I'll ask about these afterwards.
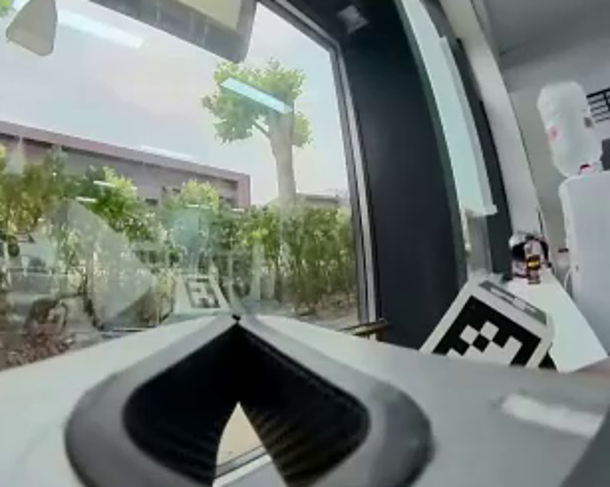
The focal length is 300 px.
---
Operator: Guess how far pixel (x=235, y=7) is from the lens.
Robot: Around 30.9 cm
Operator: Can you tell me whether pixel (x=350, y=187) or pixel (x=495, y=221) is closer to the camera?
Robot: Pixel (x=350, y=187)
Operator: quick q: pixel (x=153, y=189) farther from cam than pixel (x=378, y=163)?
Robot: No
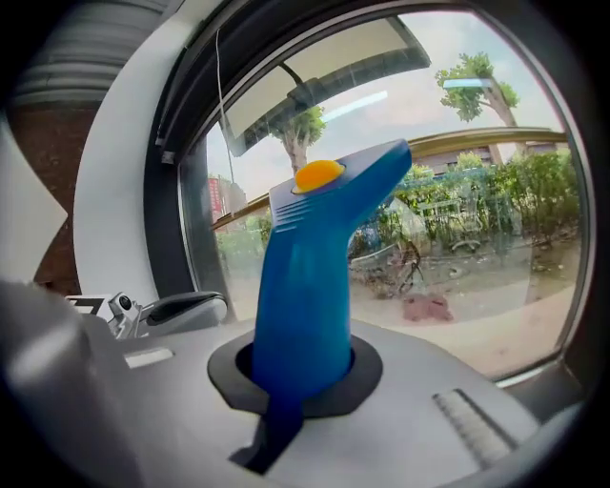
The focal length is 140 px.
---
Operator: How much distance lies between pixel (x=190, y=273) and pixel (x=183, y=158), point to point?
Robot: Around 38.8 cm
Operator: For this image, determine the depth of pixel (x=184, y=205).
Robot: Around 40.6 cm
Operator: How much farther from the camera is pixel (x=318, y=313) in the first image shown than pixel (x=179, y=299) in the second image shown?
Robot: 29.4 cm
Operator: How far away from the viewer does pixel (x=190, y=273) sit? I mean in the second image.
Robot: Around 40.2 cm
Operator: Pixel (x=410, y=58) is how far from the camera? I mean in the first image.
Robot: Around 40.0 cm
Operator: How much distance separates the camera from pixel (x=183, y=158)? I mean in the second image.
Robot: Around 35.4 cm
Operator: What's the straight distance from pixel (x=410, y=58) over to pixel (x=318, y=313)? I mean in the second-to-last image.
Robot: Around 39.7 cm
